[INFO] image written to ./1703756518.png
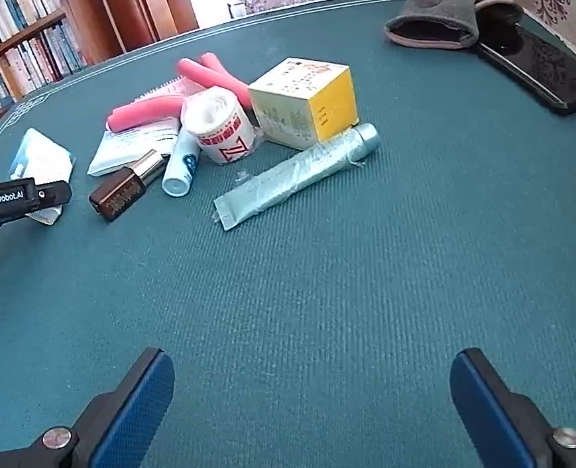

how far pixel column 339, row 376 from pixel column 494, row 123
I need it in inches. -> 7.6 inches
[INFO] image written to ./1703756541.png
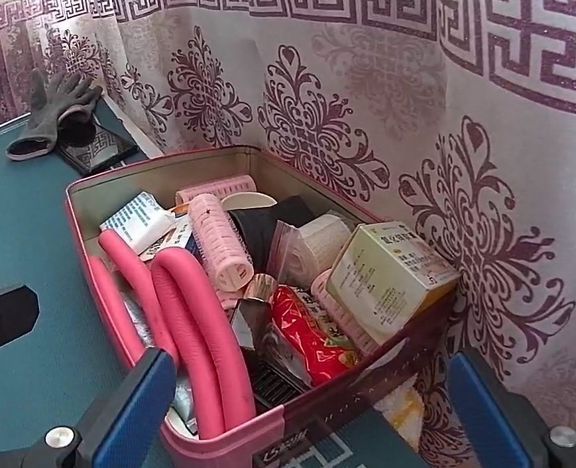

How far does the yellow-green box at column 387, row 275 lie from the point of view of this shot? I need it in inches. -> 7.8 inches
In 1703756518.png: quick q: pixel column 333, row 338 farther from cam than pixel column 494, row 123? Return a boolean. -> false
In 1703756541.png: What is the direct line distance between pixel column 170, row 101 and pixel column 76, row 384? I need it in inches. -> 11.1 inches
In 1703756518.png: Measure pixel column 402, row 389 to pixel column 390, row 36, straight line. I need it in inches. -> 12.5 inches
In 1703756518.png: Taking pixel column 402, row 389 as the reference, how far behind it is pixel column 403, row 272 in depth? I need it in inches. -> 1.4 inches
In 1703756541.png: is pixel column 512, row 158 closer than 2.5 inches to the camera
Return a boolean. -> false
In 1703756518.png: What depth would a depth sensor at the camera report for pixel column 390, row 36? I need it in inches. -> 13.3 inches
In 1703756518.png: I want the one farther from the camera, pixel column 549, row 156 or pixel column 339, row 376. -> pixel column 549, row 156
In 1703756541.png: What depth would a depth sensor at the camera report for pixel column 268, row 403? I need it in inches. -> 7.8 inches
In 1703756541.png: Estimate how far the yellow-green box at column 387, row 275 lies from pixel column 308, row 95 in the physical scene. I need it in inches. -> 5.3 inches
